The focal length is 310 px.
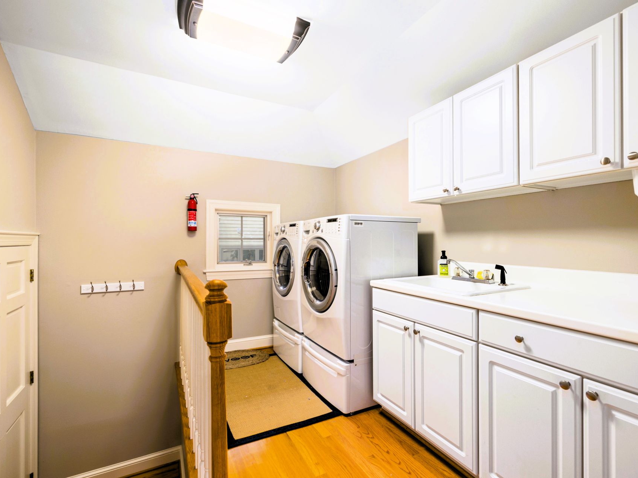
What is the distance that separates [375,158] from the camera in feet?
10.2

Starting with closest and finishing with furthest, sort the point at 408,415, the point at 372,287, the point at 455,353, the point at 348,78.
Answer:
1. the point at 455,353
2. the point at 408,415
3. the point at 372,287
4. the point at 348,78

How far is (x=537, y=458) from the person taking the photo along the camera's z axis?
115 cm

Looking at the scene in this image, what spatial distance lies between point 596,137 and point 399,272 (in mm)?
1367

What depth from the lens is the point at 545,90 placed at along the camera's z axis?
4.55 feet

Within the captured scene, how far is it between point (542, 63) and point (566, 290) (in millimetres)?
1146

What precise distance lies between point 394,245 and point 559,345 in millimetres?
1255

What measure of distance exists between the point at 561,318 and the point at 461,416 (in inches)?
27.7

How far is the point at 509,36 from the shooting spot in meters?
1.64

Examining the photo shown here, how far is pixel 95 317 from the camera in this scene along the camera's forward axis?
2672 millimetres

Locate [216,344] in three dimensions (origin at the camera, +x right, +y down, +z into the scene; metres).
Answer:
(-0.30, 0.31, 0.92)

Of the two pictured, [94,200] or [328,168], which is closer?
[94,200]

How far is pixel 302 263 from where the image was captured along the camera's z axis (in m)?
2.58

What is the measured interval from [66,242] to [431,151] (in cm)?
297

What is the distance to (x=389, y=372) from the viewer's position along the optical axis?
75.9 inches

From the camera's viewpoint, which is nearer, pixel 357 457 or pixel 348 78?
pixel 357 457

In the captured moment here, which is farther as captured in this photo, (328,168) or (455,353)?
(328,168)

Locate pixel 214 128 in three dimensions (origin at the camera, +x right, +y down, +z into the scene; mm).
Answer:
(-1006, -1069, 2976)

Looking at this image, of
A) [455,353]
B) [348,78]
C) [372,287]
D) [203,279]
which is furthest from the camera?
[203,279]

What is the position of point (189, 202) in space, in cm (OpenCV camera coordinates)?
(-125, -36, 298)

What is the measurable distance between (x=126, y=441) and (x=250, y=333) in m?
1.36

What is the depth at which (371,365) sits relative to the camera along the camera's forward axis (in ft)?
7.16

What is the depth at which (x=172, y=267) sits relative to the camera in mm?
2951
